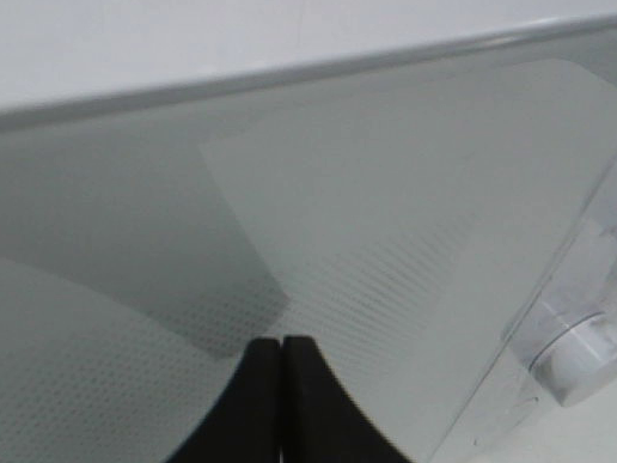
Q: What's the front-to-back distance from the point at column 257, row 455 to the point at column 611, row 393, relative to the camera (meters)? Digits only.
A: 0.297
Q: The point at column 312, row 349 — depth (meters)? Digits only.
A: 0.110
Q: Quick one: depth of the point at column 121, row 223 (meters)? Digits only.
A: 0.096
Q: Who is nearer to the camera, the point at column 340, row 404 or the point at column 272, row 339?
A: point at column 340, row 404
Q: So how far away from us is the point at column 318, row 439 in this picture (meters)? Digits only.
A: 0.080
